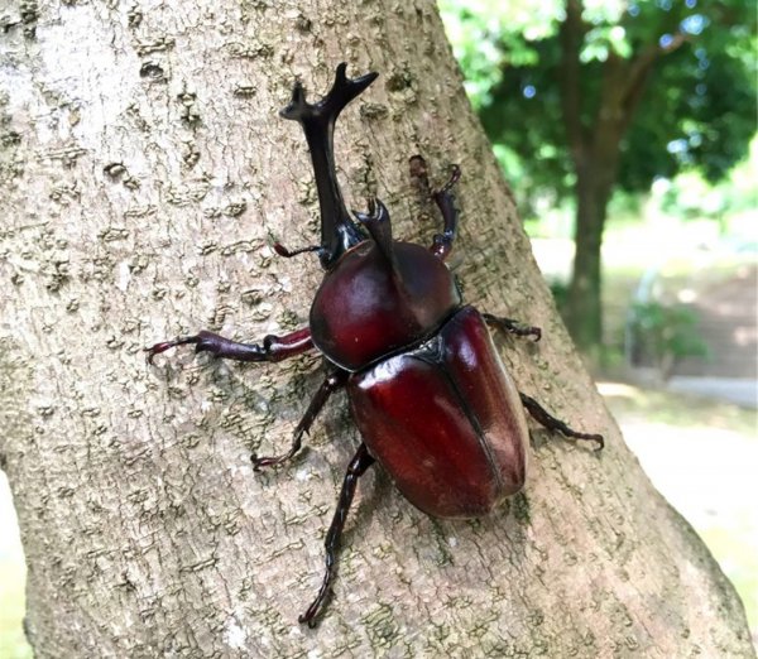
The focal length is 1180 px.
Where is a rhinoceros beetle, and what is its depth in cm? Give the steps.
Location: (397, 351)
Endpoints: (294, 86), (461, 514)
Apparent size = √((461 - 294)² + (514 - 86)²) = 459 px
Actual size ≈ 7.3 cm
Depth = focal length × actual size / apparent size = 1180 × 7.3 / 459 = 18.8 cm
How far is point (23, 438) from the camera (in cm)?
18.2
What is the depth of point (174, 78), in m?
0.18
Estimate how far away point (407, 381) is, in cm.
18.8
